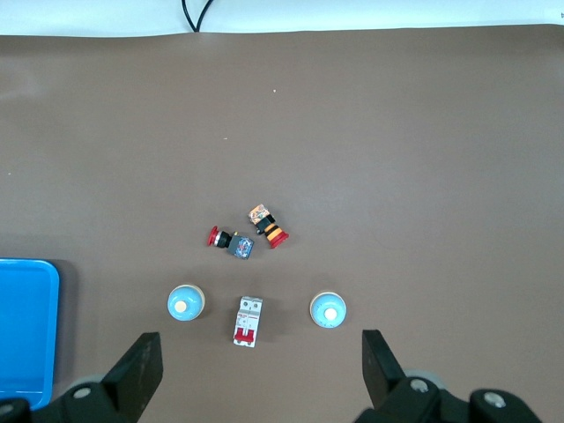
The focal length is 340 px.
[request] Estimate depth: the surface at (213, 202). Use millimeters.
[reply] 628 millimeters
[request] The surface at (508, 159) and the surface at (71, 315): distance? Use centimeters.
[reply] 85.8 centimeters
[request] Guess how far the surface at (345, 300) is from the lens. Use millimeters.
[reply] 622 millimeters
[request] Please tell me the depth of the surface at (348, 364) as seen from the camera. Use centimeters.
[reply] 61.7 centimeters
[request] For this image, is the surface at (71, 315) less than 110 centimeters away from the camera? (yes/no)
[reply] yes
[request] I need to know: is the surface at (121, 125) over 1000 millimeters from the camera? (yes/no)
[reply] no
